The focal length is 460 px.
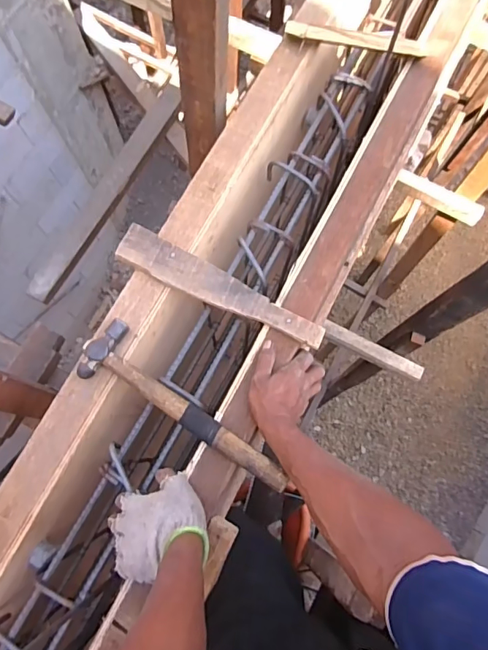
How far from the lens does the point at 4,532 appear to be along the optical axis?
2.003 feet

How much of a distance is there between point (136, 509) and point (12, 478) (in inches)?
7.50

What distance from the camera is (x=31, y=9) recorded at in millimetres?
2081

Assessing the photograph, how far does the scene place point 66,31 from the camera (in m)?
2.302

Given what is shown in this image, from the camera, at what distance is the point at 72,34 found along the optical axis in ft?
7.678

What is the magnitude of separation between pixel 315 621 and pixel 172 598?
305 millimetres

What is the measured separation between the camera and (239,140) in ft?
2.513

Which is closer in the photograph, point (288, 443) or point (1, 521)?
point (288, 443)

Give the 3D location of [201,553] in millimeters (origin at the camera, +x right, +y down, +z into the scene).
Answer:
(-49, 269, 537)

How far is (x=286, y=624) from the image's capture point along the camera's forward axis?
608mm

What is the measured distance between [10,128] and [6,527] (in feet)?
7.377

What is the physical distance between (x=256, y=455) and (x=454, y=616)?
318 millimetres

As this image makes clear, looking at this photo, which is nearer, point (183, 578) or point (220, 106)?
point (183, 578)

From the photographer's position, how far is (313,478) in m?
0.505

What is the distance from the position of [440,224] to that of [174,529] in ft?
4.572

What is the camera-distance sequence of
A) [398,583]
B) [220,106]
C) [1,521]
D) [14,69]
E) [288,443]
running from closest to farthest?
[398,583], [288,443], [1,521], [220,106], [14,69]

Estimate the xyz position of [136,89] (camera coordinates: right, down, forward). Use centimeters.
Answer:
(-57.3, -125.3, 243.5)

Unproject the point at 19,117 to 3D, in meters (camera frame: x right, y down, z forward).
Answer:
(-1.138, -1.050, 2.320)

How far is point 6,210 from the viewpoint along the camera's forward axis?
2.503 m

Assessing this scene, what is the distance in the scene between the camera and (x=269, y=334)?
0.661 meters

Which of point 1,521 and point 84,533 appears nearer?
point 1,521

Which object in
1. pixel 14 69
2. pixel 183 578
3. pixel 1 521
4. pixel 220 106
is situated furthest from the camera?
pixel 14 69

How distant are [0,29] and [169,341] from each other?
6.506 ft
